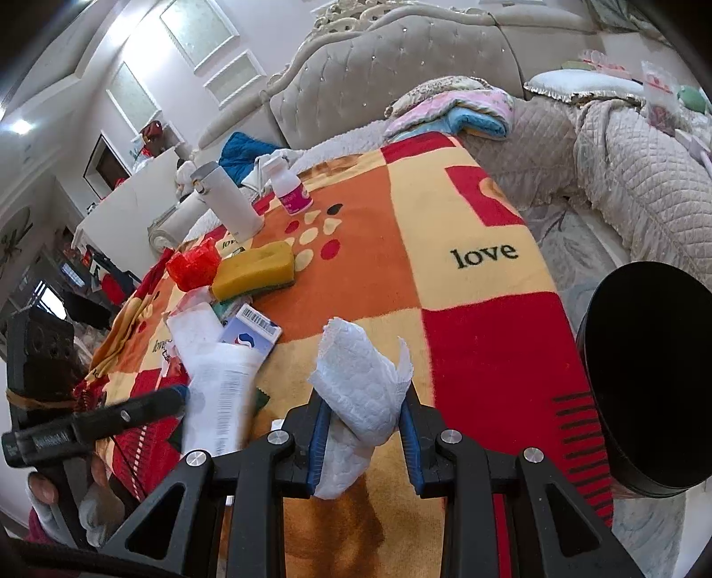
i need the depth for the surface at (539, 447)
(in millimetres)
~111 mm.
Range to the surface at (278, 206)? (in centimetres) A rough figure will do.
~52 cm.
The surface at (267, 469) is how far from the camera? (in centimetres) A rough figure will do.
~6 cm.
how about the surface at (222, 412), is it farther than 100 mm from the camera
Yes.
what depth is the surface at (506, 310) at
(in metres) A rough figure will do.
~0.17 m.
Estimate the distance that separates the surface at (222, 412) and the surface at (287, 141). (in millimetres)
~1837 mm.
